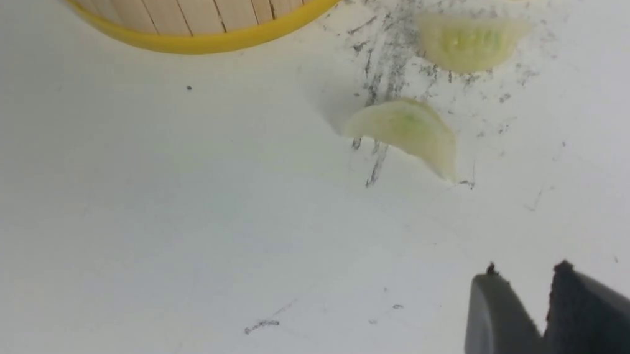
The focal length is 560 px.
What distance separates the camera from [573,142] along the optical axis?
0.292 metres

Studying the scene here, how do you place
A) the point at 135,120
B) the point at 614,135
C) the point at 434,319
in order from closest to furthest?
1. the point at 434,319
2. the point at 614,135
3. the point at 135,120

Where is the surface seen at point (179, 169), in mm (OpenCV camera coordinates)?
(-74, -4, 308)

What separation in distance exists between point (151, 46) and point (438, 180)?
186mm

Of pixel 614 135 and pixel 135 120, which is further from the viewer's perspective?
pixel 135 120

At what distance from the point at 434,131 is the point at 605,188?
0.291 ft

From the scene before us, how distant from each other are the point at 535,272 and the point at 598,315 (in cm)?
18.6

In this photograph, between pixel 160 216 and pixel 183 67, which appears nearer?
pixel 160 216

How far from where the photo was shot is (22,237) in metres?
0.302

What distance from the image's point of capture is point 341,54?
12.90 inches

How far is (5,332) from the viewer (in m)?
0.282

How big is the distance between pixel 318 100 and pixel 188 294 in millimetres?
126

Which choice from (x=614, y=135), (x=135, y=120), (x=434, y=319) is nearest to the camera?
(x=434, y=319)

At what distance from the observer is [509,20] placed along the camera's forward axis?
32.5cm

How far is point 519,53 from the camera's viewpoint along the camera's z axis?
316mm

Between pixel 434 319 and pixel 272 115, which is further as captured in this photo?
pixel 272 115

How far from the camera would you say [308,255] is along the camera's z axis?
0.923 feet

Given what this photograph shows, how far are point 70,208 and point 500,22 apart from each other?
0.253 meters

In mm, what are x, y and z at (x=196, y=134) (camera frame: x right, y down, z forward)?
(-67, -24, 316)

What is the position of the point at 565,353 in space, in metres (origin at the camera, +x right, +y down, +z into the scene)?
(0.044, 0.031, 0.101)

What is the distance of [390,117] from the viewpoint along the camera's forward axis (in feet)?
0.922

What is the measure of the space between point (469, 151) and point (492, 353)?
8.66 inches

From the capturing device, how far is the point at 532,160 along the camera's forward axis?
29.0cm
